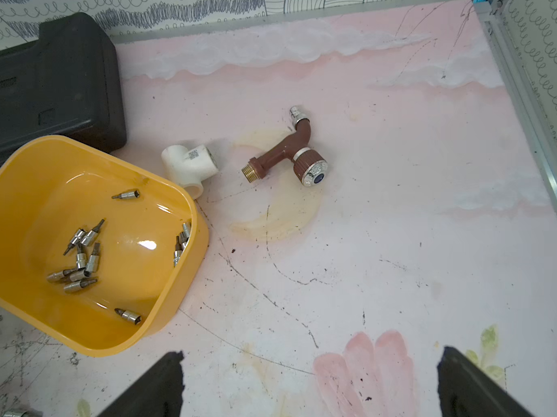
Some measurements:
What is the remaining forward travel for the fingers to reach the brown tap at column 293, row 149?
1: 108.2 cm
2: 27.2 cm
3: 54.3 cm
-> 2
how far left-right is the white pipe fitting at column 191, row 166 relative to the hand
1: left 14.2 cm
2: right 14.2 cm
-> 1
Is the brown tap at column 293, row 149 leftward or rightward of the gripper?
1: left
2: right
-> 1
